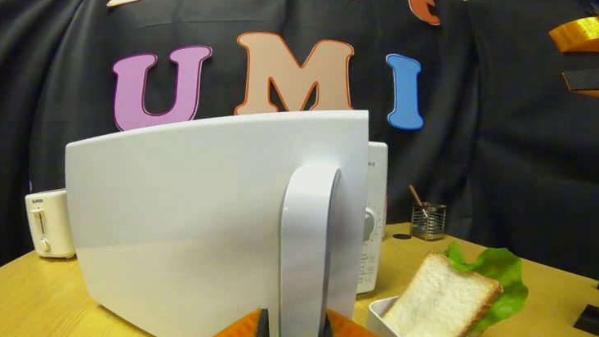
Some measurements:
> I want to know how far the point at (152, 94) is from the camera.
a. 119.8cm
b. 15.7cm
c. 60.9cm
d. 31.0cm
c.
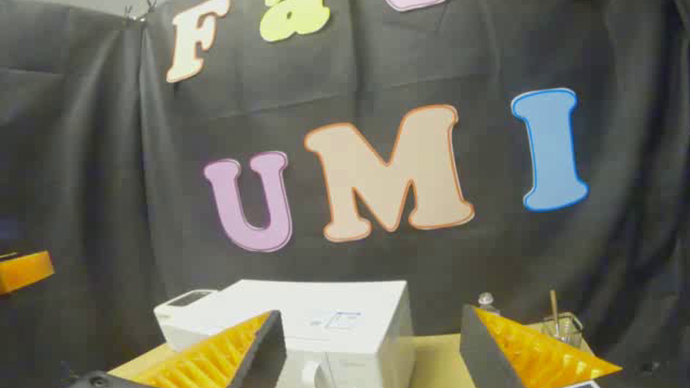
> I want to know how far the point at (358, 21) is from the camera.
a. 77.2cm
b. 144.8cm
a.
